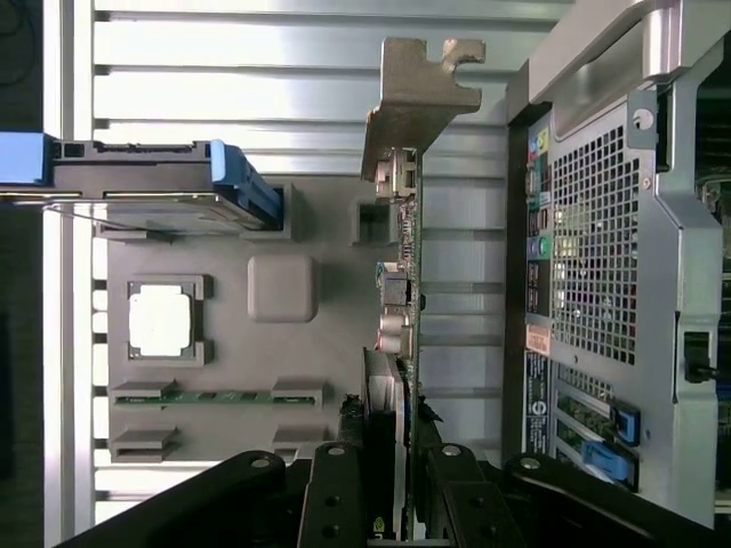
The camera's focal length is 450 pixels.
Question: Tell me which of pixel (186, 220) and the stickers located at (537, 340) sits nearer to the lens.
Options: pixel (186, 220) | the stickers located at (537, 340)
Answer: pixel (186, 220)

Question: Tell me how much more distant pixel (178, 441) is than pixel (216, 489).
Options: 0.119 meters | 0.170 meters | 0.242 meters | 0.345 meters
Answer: 0.242 meters

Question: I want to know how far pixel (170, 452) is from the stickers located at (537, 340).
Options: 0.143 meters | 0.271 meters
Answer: 0.271 meters

